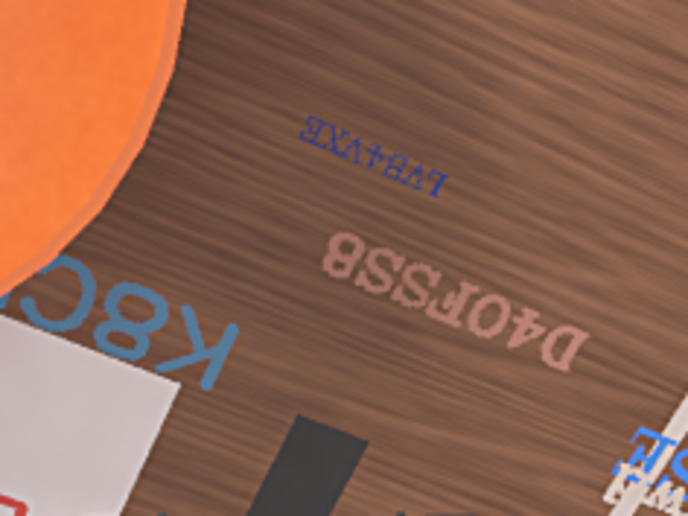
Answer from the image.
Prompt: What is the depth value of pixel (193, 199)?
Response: 32.1 centimeters.

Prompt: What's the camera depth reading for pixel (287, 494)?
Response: 35.8 centimeters.

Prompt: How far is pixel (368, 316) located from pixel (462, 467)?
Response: 5.2 centimeters.

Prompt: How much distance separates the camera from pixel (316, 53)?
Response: 30.3 centimeters.

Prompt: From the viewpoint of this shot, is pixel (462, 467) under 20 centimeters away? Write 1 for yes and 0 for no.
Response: 0

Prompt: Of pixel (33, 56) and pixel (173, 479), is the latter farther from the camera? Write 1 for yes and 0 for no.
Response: 1

